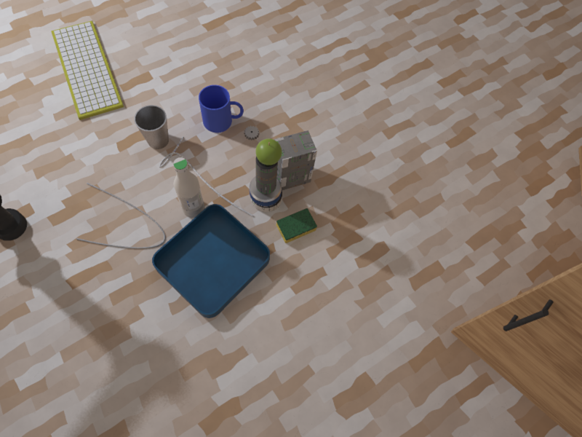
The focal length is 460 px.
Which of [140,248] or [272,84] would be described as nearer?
[140,248]

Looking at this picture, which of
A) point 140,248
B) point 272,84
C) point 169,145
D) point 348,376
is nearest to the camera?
point 348,376

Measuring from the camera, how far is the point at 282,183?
124.4 cm

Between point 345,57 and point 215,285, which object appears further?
point 345,57

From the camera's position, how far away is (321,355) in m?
1.106

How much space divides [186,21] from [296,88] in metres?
0.444

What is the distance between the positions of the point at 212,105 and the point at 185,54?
0.234m

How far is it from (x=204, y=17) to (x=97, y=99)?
46.0cm

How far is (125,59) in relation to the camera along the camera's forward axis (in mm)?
1438

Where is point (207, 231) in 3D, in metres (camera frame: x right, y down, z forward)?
(-0.220, 0.035, 1.216)

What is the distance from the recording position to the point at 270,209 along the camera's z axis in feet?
4.062

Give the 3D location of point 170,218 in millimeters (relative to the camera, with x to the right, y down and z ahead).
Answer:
(-321, 1, 1228)

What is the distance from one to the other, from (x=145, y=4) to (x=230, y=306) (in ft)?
3.511

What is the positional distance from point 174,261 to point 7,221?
41.5cm

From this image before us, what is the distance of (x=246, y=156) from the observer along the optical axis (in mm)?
1321

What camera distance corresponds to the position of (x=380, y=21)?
1.575 metres

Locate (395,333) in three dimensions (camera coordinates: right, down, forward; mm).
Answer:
(258, 285, 1139)

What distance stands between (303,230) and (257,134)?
33.4cm

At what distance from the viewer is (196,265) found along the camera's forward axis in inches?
46.30

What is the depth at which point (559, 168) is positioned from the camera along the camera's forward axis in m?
1.372

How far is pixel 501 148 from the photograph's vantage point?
1389mm

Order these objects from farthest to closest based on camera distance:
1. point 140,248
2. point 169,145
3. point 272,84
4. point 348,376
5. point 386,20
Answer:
1. point 386,20
2. point 272,84
3. point 169,145
4. point 140,248
5. point 348,376

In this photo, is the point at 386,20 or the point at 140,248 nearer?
the point at 140,248
